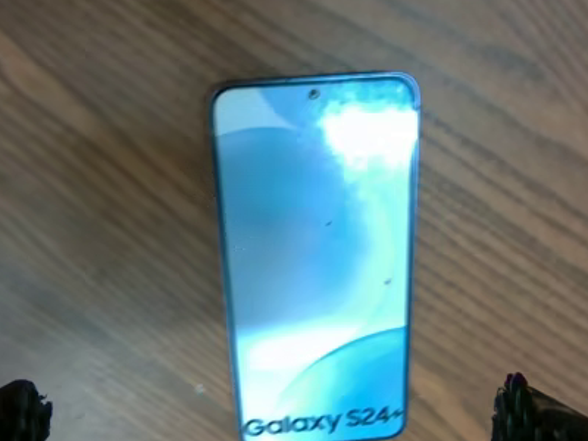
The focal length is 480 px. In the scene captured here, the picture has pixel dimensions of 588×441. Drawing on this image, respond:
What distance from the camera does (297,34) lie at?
175 mm

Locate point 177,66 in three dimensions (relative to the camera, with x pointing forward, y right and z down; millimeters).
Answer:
(172, -42, -55)

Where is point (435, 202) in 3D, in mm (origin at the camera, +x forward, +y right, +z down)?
(198, 58, -7)

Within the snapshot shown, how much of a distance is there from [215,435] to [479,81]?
0.188 metres

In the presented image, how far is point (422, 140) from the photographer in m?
0.191

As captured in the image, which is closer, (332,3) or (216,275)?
(332,3)

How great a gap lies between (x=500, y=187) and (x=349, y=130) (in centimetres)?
7.2

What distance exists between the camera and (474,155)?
195mm

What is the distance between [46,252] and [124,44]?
0.085 metres

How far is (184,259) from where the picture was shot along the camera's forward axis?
0.191m

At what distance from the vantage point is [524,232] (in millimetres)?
207

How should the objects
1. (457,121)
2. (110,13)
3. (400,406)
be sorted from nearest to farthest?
(110,13), (457,121), (400,406)

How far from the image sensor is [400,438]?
0.745ft

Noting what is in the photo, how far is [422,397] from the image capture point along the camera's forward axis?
0.222 metres

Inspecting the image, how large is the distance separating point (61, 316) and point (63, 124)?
0.078 meters

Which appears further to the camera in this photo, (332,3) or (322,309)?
(322,309)

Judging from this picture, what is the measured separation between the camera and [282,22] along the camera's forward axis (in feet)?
0.568

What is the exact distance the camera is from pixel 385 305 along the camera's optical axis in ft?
0.647

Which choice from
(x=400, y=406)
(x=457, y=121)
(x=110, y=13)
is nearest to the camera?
(x=110, y=13)

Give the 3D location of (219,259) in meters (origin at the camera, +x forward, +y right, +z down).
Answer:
(0.193, -0.030, 0.016)

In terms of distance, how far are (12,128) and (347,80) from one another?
0.402 feet

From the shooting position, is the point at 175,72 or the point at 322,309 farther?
the point at 322,309

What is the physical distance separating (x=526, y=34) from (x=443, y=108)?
0.133 ft
